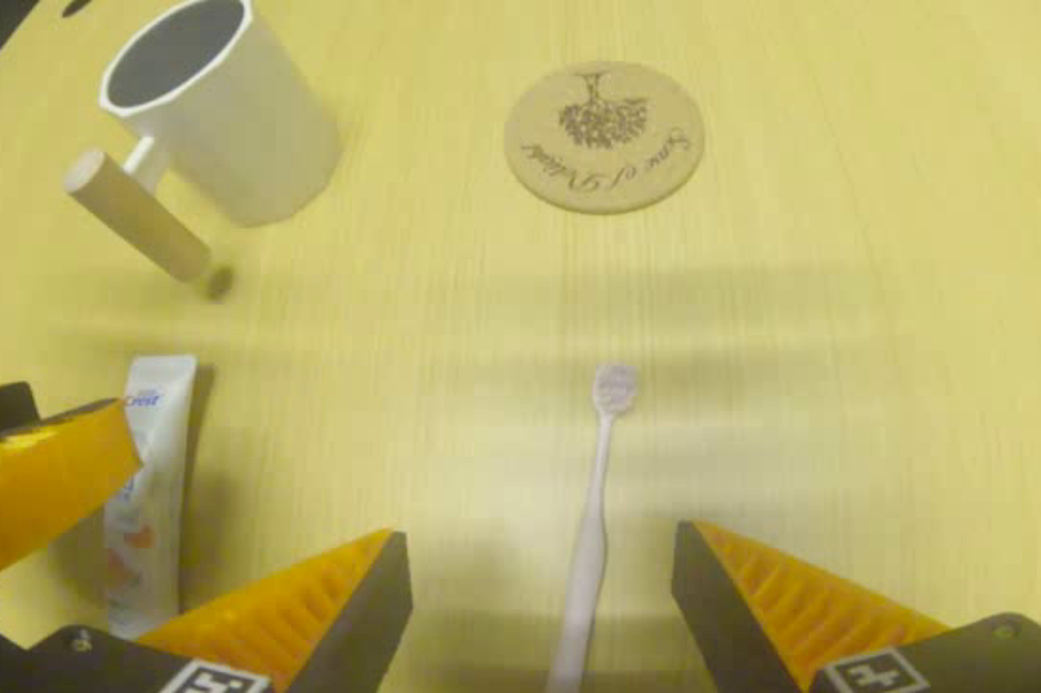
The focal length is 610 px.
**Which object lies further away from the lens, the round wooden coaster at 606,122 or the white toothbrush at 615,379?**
The round wooden coaster

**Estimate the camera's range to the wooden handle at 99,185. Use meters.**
0.182 m

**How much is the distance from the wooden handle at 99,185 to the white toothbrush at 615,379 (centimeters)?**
21.5 cm

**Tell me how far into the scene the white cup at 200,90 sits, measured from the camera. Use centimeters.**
19.9 cm

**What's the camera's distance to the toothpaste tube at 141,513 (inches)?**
7.9 in

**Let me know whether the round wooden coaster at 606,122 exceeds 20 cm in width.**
No

